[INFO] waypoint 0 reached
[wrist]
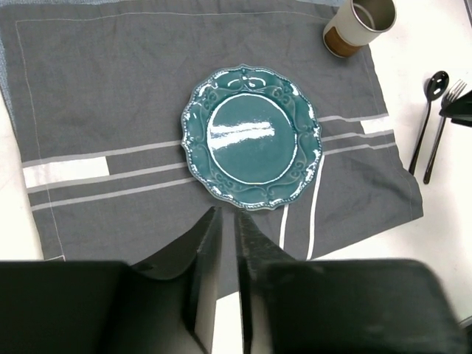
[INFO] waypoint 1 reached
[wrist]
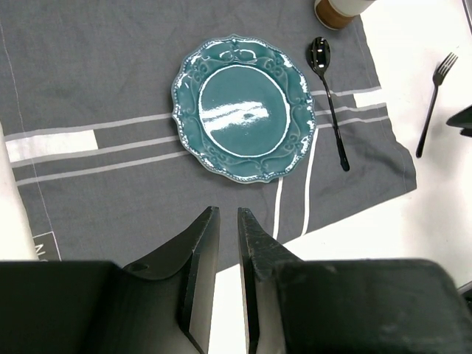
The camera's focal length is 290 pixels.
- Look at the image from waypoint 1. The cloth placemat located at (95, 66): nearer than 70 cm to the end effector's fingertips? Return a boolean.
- true
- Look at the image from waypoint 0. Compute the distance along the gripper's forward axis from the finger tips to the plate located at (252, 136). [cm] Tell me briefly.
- 22.5 cm in the pointing direction.
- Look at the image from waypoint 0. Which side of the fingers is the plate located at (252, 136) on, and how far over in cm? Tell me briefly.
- Probably 2.7 cm to the right.
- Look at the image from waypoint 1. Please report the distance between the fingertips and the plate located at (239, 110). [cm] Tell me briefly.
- Estimated at 27.2 cm.
